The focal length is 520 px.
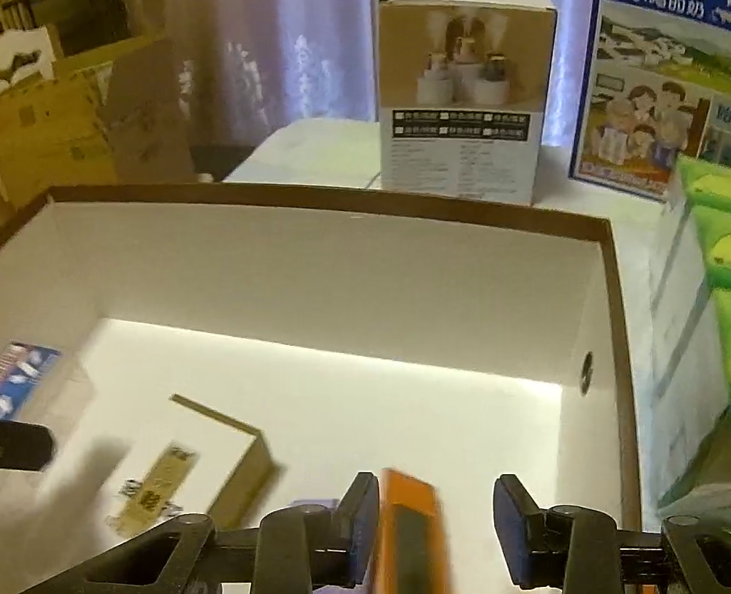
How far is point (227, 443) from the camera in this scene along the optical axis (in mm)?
246

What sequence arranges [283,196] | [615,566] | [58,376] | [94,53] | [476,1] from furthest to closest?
[94,53]
[476,1]
[283,196]
[58,376]
[615,566]

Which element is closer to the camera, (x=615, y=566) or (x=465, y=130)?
(x=615, y=566)

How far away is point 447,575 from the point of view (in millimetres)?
207

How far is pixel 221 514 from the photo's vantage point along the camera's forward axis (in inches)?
9.08

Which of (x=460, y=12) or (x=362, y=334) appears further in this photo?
(x=460, y=12)

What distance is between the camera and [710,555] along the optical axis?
0.214 ft

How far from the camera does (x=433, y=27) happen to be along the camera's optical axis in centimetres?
35.7

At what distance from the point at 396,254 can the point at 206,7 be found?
5.014 ft

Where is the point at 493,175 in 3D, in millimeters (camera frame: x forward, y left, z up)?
(437, -106, 104)

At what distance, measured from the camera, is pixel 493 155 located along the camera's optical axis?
42.3 cm

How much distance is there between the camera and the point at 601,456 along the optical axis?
17.0 centimetres

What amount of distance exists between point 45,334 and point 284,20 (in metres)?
1.348

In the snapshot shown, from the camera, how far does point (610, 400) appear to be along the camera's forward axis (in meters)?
0.173

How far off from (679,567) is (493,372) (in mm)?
246

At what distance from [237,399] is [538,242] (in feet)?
0.637

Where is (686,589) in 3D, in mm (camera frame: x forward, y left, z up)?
(56, -44, -41)
